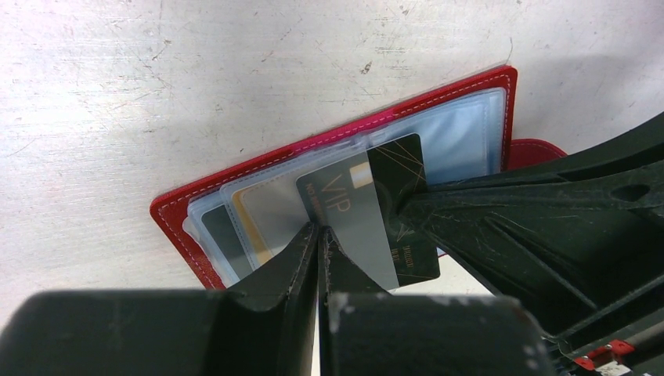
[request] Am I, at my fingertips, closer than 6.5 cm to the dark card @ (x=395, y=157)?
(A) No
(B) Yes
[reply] B
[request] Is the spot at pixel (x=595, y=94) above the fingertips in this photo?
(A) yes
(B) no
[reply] A
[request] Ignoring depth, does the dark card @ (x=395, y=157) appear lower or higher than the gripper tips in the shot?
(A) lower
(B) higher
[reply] B
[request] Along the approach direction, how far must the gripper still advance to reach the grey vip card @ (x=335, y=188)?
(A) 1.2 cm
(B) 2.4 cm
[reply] A
